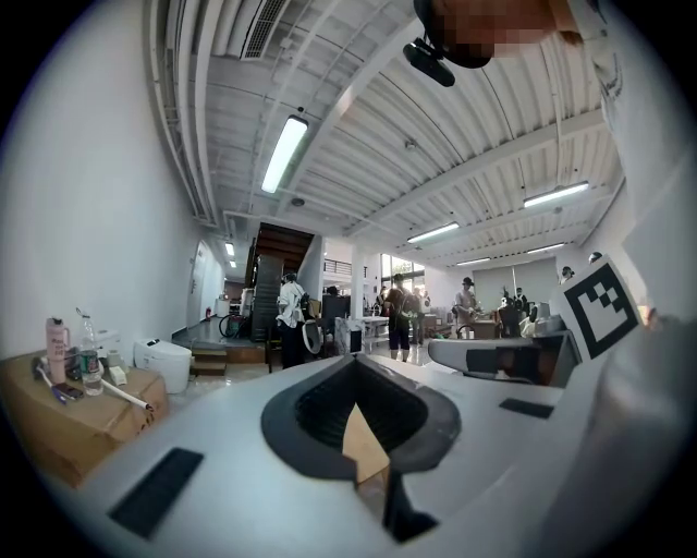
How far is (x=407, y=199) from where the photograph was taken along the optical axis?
2354mm

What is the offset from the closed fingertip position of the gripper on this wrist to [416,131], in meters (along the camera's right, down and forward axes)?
(0.678, -1.576, 1.216)

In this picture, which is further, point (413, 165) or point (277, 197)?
point (277, 197)

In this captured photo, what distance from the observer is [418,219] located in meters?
3.163

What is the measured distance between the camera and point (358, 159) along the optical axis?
1791 mm

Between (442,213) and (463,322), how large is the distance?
2139mm

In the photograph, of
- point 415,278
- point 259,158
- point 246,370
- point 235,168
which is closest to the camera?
point 259,158

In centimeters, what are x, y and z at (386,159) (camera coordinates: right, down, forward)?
(43.0, -144.1, 176.3)

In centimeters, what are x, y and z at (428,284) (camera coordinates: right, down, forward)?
(273.7, 32.6, 549.8)

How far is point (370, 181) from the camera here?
218.3cm

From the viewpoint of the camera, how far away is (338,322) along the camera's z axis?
3176 mm

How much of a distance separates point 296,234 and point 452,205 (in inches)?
128.33

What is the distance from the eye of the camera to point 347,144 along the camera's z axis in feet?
5.131

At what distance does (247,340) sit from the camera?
260.6 centimetres

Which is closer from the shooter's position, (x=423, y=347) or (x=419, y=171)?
(x=419, y=171)

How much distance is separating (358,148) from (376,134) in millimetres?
272

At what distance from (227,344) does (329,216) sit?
2.991m

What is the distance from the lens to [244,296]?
3334 mm

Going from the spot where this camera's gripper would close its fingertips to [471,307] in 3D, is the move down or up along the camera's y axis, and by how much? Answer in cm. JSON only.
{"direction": "down", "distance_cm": 55.3}

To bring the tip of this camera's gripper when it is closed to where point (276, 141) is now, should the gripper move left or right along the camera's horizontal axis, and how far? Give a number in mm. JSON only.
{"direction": "left", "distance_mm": 848}

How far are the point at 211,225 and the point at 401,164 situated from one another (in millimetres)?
3426

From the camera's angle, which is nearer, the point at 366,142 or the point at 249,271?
the point at 366,142

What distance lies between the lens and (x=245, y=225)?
3.061 m

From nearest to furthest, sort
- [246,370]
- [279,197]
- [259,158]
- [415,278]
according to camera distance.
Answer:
[259,158] → [246,370] → [279,197] → [415,278]

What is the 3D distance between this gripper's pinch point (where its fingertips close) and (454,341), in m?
0.094

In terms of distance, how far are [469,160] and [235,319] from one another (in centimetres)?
460.9

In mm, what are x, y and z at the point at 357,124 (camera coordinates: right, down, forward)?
(65, -1530, 1312)
